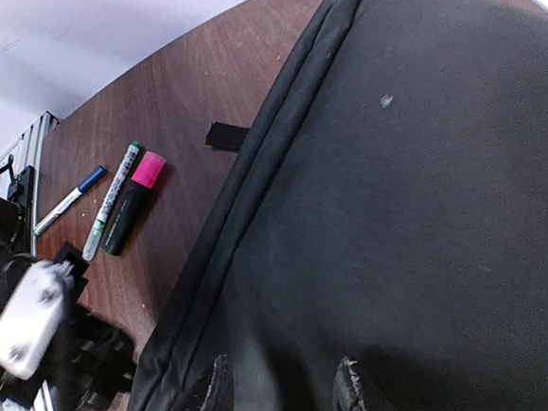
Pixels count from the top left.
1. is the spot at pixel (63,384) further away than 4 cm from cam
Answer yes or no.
yes
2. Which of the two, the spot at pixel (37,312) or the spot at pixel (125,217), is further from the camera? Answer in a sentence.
Of the pair the spot at pixel (37,312) and the spot at pixel (125,217), the one farther out is the spot at pixel (125,217).
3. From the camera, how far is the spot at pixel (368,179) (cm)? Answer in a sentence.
Seen from the camera, the spot at pixel (368,179) lies at a depth of 12.5 cm.
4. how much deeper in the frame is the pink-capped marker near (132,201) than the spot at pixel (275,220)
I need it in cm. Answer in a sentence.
The depth of the pink-capped marker near (132,201) exceeds that of the spot at pixel (275,220) by 14.2 cm.
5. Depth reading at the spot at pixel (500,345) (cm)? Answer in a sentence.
Seen from the camera, the spot at pixel (500,345) lies at a depth of 8.2 cm.
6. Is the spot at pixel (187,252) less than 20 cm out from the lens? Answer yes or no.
no
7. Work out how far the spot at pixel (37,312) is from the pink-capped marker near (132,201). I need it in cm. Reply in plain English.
Straight-line distance, the spot at pixel (37,312) to the pink-capped marker near (132,201): 20.2 cm.
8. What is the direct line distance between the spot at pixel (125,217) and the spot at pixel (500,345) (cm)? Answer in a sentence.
The segment joining the spot at pixel (125,217) and the spot at pixel (500,345) has a length of 29.5 cm.
